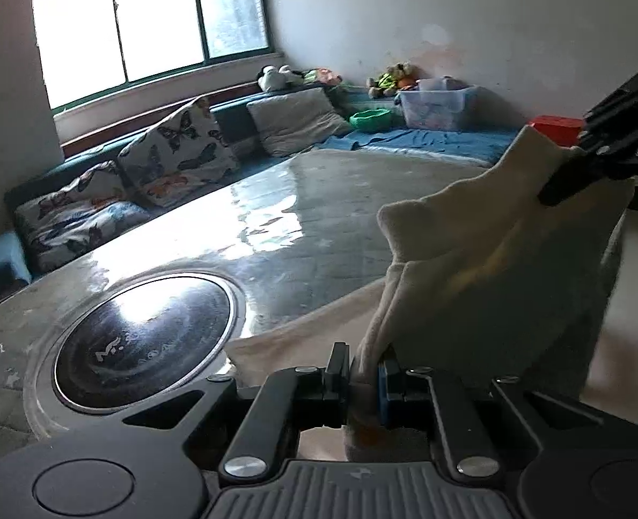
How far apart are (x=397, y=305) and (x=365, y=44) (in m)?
2.777

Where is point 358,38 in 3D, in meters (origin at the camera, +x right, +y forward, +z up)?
(0.243, 2.475, 1.545)

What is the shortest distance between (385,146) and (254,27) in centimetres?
191.7

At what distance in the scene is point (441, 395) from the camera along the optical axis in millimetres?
89

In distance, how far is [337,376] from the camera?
0.112 m

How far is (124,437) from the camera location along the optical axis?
0.068m

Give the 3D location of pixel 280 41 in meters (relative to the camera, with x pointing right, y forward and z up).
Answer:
(-0.367, 2.996, 1.824)

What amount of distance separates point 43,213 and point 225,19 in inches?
85.14

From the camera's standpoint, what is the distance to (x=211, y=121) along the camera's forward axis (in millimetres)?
2089

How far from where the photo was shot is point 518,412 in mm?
74

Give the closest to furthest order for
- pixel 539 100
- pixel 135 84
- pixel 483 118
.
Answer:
pixel 539 100, pixel 483 118, pixel 135 84

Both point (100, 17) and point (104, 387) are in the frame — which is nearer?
point (104, 387)

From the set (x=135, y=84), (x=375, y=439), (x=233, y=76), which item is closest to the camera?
(x=375, y=439)

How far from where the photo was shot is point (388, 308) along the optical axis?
0.152m

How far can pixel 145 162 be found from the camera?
189.1 cm

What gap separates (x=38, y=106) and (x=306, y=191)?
1.838 m

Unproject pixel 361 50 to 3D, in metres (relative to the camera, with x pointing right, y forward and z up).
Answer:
(0.266, 2.512, 1.461)

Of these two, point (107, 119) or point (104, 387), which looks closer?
point (104, 387)

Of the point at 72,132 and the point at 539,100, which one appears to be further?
the point at 72,132

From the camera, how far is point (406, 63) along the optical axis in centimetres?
232.0

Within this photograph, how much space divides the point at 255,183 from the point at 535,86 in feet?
5.966

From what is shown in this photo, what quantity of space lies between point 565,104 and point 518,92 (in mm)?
286

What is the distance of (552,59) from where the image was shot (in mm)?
1639
